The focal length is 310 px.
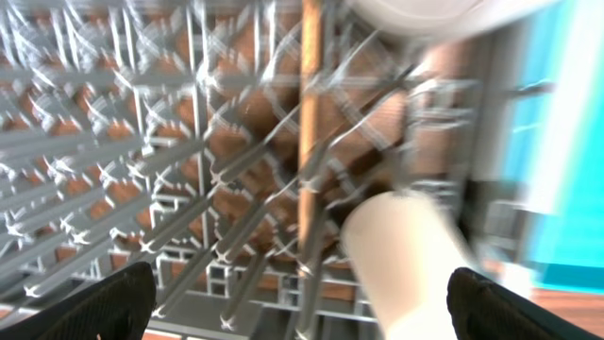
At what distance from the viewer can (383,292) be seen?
17.2cm

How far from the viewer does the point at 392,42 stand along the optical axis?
208 mm

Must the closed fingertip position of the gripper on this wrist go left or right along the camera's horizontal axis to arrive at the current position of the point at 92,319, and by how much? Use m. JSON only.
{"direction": "left", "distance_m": 0.046}

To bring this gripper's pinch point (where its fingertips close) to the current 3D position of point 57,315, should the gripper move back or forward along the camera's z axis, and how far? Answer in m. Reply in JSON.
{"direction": "back", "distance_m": 0.034}

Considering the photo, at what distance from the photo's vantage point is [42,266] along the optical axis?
322 millimetres

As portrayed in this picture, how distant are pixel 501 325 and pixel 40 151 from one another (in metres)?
0.290

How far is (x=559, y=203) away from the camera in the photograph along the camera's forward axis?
0.760ft

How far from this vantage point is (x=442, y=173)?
23.8 centimetres

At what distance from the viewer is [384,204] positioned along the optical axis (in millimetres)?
200

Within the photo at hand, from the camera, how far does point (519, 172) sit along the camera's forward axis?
153 millimetres

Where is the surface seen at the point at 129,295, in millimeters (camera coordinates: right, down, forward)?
(-47, 34, 82)

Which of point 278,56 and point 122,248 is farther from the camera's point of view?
point 122,248

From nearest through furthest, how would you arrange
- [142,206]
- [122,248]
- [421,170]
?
[421,170]
[142,206]
[122,248]

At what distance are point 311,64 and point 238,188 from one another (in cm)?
11.5

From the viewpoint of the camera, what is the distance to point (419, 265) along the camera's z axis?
6.39 inches

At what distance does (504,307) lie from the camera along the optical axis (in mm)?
71

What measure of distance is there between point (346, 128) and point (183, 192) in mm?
153

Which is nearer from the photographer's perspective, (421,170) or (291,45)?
(291,45)

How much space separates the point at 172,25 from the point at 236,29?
5.1 centimetres

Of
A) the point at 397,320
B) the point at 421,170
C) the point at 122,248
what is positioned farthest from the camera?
the point at 122,248

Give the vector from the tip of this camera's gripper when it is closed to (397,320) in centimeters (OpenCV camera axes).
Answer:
(5.0, 4.4, 6.2)

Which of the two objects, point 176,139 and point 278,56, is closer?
point 278,56

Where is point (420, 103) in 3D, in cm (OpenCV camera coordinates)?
(8.4, -4.8, 21.9)

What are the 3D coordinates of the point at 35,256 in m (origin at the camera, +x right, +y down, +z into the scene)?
(-0.245, 0.078, 0.278)

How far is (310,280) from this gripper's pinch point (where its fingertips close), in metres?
0.163

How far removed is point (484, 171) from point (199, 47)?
214mm

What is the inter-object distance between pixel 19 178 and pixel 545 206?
0.413 m
